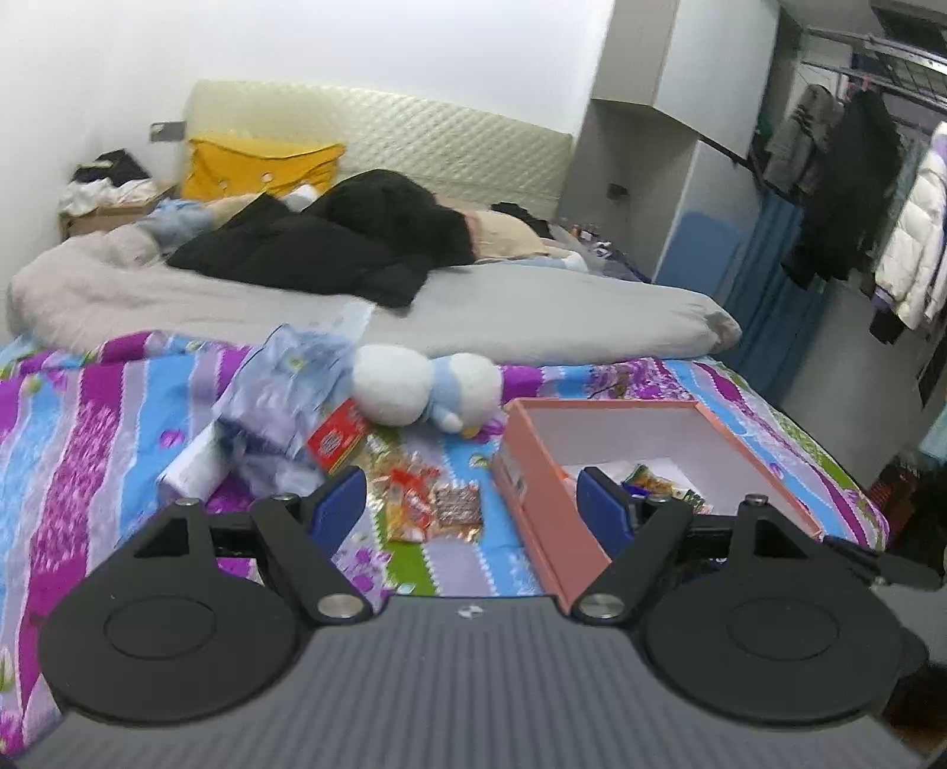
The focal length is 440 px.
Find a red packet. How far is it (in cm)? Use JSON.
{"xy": [334, 438], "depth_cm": 50.9}
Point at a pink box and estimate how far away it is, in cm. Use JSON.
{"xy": [532, 468], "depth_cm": 48.3}
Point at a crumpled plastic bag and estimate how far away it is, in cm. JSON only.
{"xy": [279, 401], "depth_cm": 49.5}
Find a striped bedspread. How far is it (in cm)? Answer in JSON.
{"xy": [118, 426], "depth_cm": 44.9}
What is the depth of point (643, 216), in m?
2.144
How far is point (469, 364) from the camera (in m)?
0.619
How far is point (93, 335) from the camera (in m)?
0.517
